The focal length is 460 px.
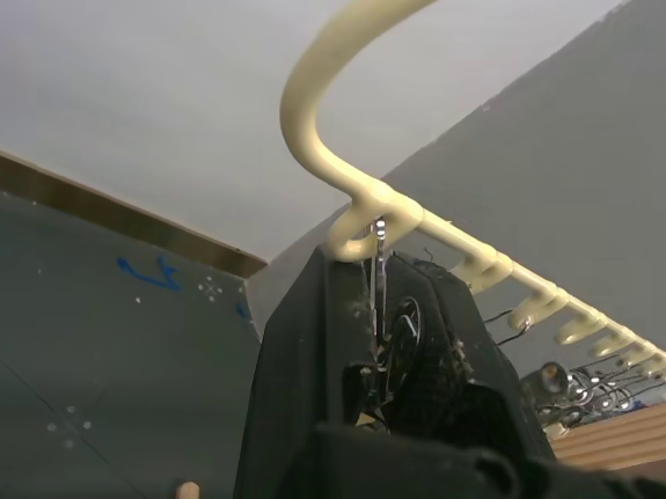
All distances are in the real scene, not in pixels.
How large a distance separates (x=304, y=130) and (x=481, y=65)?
0.817 metres

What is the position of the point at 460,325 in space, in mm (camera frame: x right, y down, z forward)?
(19, 12, 70)

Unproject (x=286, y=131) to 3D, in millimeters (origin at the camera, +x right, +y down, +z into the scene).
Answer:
(-7, -19, 72)

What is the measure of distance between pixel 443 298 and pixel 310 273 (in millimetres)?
24

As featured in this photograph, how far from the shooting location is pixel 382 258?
0.082 meters

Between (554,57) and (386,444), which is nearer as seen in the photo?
(386,444)

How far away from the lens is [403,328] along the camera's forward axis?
0.245 ft

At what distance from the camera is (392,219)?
7.8cm

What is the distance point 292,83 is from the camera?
0.072 metres

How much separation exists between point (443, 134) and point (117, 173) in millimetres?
617

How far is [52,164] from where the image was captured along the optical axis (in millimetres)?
780

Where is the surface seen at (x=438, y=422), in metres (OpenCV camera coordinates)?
(0.015, 0.024, 0.065)

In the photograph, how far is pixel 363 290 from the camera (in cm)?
7.6

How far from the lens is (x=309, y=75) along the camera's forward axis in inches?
2.80

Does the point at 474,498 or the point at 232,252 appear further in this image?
the point at 232,252

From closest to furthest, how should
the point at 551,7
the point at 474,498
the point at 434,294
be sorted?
the point at 474,498 → the point at 434,294 → the point at 551,7

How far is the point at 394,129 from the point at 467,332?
2.728ft

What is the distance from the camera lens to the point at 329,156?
0.237 feet

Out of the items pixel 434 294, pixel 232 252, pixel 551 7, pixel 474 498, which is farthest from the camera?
pixel 232 252

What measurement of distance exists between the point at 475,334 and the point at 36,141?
0.865m

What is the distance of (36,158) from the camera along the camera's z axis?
765 mm

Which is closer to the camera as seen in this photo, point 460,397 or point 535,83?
point 460,397
